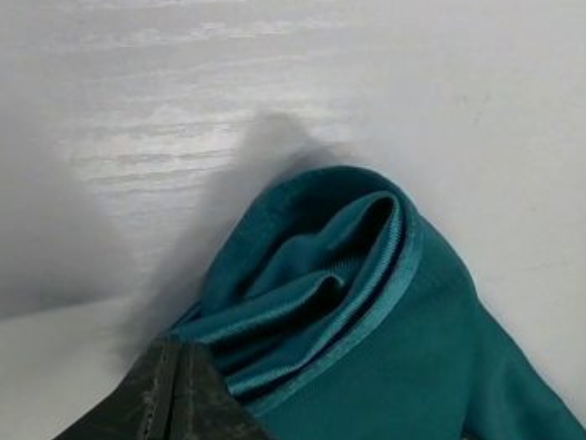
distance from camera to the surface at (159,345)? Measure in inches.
5.2 inches.

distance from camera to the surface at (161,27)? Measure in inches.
5.3 inches.

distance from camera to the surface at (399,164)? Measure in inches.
7.3 inches.

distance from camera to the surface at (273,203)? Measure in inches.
6.5 inches.

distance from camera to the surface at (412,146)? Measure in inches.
7.3 inches.

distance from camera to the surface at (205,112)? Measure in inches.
5.9 inches.

